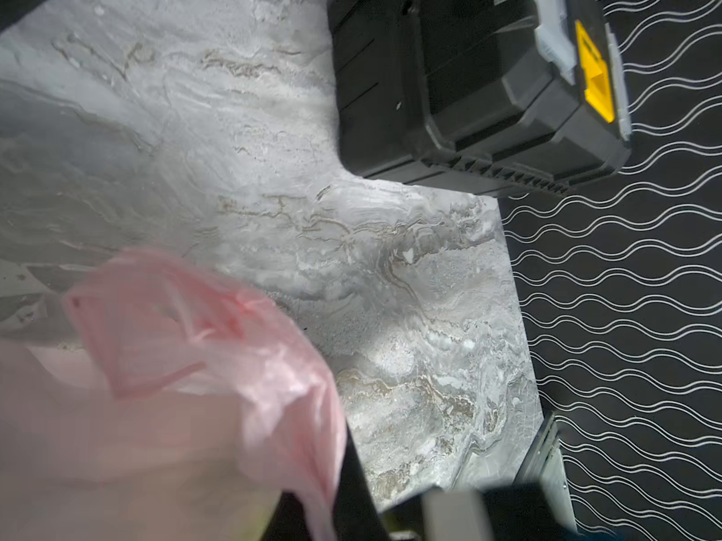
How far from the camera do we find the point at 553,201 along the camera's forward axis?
0.59 metres

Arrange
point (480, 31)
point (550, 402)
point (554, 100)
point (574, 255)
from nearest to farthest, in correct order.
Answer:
point (480, 31), point (554, 100), point (574, 255), point (550, 402)

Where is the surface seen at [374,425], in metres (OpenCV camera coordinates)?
(0.011, 0.153, 0.332)

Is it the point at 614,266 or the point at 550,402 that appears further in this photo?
the point at 550,402

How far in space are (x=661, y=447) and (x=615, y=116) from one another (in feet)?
1.72

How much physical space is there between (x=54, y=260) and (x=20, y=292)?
0.02 m

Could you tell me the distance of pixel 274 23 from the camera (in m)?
0.27

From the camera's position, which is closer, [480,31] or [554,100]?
[480,31]

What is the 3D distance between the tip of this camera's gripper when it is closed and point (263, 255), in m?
0.18

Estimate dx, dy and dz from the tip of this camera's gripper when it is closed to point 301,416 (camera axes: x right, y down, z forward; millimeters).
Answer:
(-13, 6, 21)

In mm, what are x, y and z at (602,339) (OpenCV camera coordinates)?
(418, 112, 591)

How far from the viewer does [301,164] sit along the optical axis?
0.933 ft

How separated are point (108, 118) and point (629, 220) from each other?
0.68 meters

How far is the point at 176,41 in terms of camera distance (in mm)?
209

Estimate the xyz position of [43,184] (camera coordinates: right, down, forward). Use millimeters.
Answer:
(-186, -47, 155)

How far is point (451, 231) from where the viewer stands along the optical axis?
0.47 m

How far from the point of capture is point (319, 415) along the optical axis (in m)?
0.09

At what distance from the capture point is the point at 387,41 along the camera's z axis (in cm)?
25.8

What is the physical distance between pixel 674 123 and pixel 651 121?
24mm

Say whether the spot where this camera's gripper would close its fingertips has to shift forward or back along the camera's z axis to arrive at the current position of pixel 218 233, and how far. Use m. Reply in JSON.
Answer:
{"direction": "forward", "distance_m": 0.128}

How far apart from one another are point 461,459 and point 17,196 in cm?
52.2

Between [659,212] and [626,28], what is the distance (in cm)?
25.6

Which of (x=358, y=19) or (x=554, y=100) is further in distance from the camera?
(x=358, y=19)

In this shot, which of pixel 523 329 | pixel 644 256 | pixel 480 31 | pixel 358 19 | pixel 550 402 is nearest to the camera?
pixel 480 31

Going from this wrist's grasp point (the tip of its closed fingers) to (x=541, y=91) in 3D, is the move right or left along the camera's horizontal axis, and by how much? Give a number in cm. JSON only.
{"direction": "right", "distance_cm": 13.4}

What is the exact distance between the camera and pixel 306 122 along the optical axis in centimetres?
29.2

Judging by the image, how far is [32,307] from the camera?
5.94 inches
